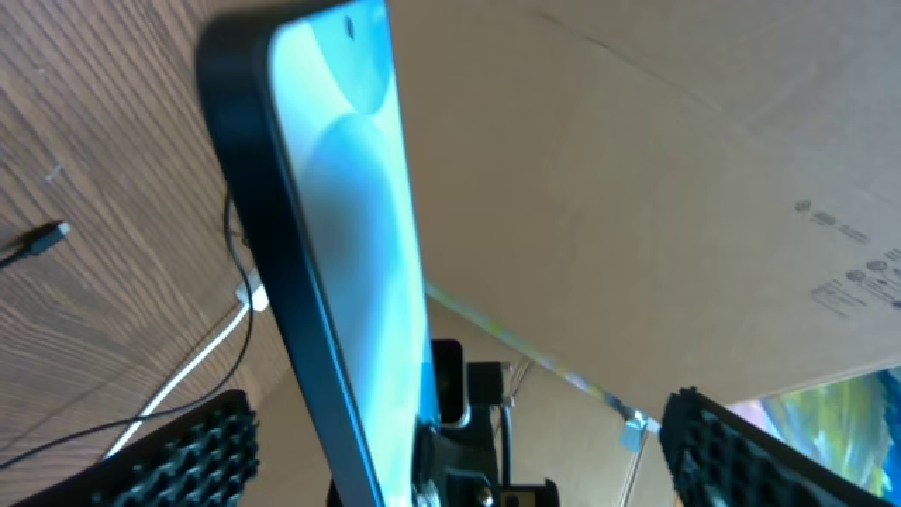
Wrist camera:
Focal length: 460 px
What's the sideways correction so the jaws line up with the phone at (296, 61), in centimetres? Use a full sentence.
Lining my fingers up with the phone at (296, 61) takes a sideways move of 1.7 cm left.
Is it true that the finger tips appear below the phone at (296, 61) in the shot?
Yes.
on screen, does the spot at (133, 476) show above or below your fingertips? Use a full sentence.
In the picture, the spot at (133, 476) is below the fingertips.
